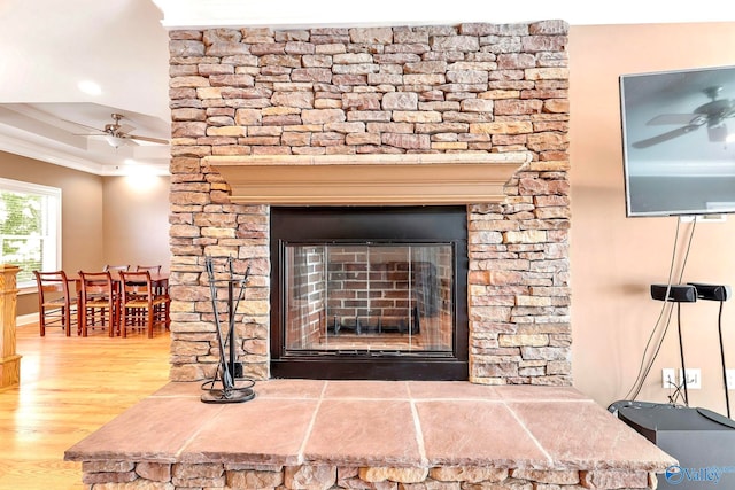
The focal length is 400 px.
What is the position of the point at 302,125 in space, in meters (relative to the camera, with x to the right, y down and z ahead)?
(-0.34, -0.63, 2.09)

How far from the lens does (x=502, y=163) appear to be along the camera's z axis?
185 cm

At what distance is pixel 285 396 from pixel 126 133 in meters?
4.17

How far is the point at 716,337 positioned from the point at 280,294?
2309 mm

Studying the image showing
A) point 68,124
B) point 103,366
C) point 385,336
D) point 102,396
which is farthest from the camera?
point 68,124

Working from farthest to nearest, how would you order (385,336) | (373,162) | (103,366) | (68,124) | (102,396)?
1. (68,124)
2. (103,366)
3. (102,396)
4. (385,336)
5. (373,162)

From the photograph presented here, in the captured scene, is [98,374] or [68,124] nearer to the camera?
[98,374]

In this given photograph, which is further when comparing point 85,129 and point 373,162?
point 85,129

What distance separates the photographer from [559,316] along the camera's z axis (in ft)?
6.73

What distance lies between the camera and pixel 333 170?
76.2 inches

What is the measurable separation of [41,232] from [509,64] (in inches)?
263

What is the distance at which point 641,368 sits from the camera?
209 centimetres

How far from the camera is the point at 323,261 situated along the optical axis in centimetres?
222

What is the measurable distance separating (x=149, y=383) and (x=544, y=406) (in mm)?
2835

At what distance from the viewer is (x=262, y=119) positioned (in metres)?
2.10

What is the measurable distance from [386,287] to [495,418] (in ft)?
2.83

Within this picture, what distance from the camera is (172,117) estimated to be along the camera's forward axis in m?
2.12

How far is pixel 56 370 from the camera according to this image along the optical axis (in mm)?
3422

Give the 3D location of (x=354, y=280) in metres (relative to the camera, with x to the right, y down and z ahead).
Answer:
(-0.07, 0.20, 2.22)

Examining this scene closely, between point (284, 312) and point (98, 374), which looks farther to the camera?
point (98, 374)

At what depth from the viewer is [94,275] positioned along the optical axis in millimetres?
4746

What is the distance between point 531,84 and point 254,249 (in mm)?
1695

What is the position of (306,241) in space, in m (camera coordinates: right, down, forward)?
(-0.33, -0.02, 2.16)
